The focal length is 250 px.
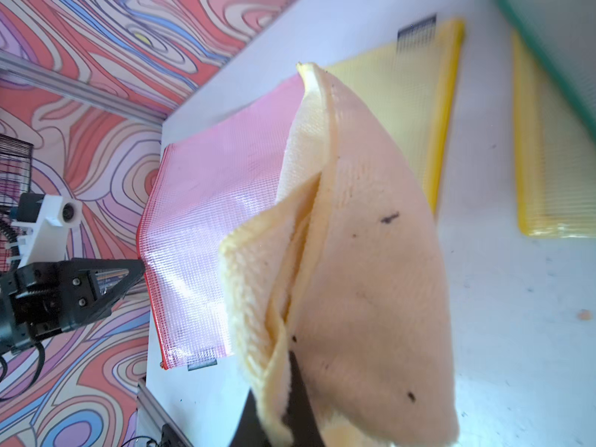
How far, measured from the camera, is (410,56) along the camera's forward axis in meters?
0.26

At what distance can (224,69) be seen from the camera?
519 mm

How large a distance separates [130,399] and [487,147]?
92.2cm

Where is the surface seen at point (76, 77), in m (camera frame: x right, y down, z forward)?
(-0.547, -0.337, 0.592)

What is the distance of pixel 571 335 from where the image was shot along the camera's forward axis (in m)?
0.17

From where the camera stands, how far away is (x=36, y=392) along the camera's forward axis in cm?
54.3

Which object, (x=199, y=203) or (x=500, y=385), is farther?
(x=199, y=203)

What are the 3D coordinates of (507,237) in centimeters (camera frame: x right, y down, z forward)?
(15.9, 1.0, 19.7)

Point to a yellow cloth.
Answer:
(364, 251)

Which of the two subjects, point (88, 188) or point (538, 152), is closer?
point (538, 152)

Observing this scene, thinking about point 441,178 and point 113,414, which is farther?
point 113,414

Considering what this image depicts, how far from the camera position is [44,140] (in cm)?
55.3

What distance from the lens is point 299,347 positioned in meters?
0.08

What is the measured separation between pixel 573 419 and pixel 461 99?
22.8 centimetres

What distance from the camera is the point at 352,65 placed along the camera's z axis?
30.5cm

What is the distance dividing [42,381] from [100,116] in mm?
607

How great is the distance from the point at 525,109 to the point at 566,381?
0.18m

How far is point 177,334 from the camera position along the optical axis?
270mm
